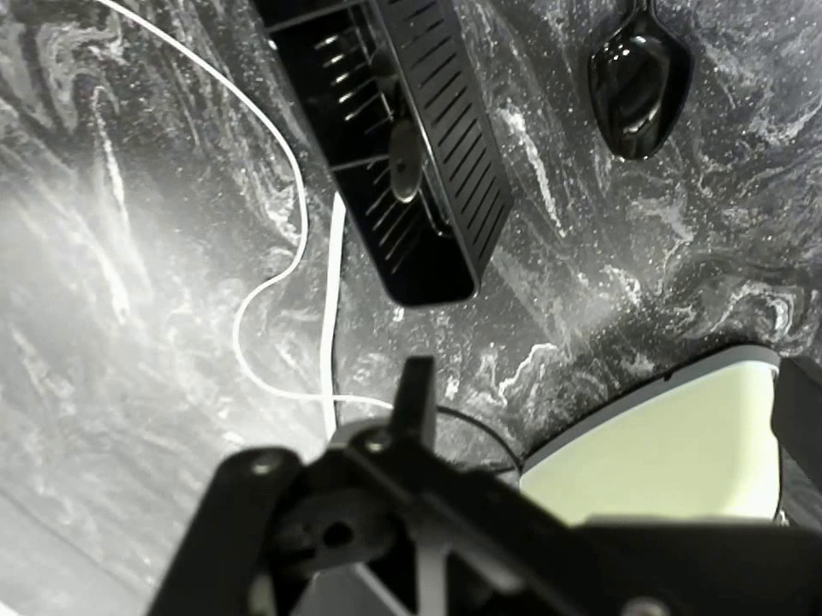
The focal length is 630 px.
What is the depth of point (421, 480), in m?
0.099
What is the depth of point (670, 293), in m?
0.454
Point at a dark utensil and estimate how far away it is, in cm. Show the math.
Location: (640, 65)
Endpoints: (597, 48), (679, 114)
Size in the image = sqrt((679 - 597)**2 + (114 - 48)**2) = 105 px
Real size ~ 6.3 cm
Depth = focal length * real size / size in the image = 630 * 6.3 / 105 = 37.8 cm
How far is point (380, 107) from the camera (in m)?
0.369
